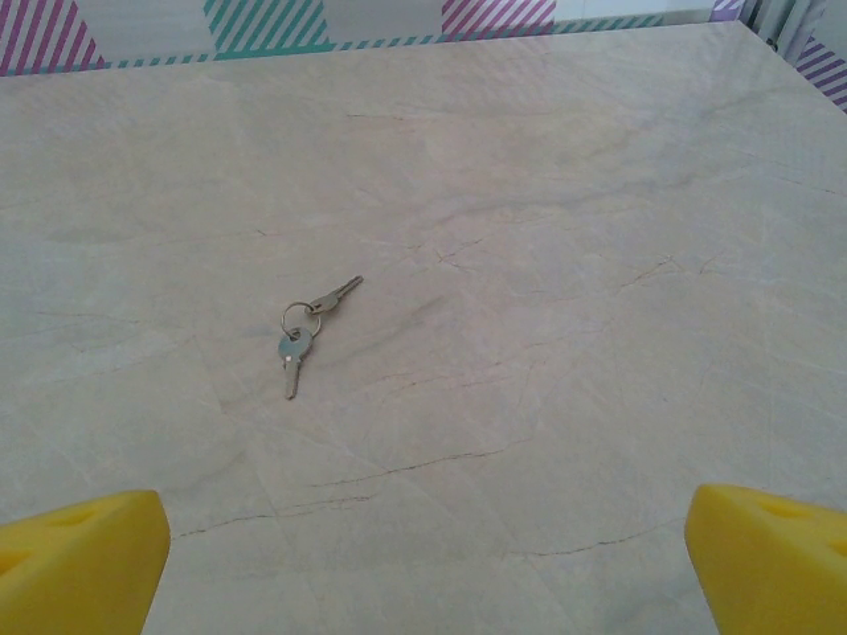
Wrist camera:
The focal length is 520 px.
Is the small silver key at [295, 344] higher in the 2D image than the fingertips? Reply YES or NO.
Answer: YES.
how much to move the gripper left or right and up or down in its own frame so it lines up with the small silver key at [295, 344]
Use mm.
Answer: 49 mm to the left, 25 mm down.
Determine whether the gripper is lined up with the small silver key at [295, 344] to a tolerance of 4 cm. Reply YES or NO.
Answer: NO.
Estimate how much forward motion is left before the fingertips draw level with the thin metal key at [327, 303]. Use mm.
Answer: 127 mm.
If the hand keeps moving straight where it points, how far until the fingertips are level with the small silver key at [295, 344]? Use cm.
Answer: 10.9 cm.
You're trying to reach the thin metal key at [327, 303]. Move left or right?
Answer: Left.
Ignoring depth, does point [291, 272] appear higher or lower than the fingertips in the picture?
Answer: Higher.
